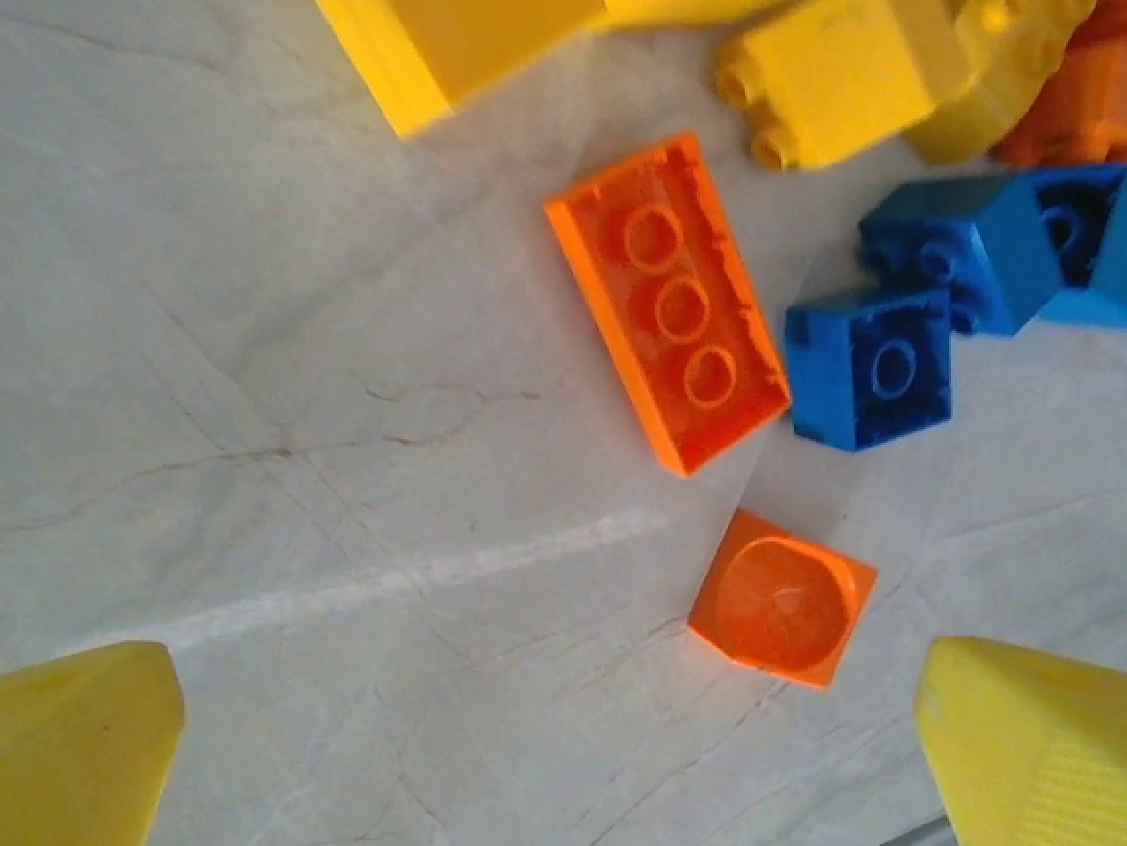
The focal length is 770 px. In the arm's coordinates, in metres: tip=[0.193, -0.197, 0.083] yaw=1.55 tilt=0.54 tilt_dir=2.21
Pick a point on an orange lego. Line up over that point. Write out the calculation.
Orange lego: pixel (644, 235)
Where the gripper would land: (399, 528)
Offset right in the image ≈ 0.048 m
Offset up in the image ≈ 0.057 m
Image right, in the arm's axes = (cos(yaw), sin(yaw)) = (cos(1.55), sin(1.55)) = (0.021, 1.000)
Image up, in the arm's axes = (-sin(yaw), cos(yaw)) = (-1.000, 0.021)
Move = offset right · image right + offset up · image up = 0.048 · (0.021, 1.000) + 0.057 · (-1.000, 0.021) = (-0.056, 0.049) m
Goal = tip + move = (0.193, -0.197) + (-0.056, 0.049) = (0.137, -0.148) m
Length of the move = √((-0.056)² + 0.049²) = 0.074 m
Lined up before moving (within 0.02 m)? 0.074 ≥ 0.02, so no
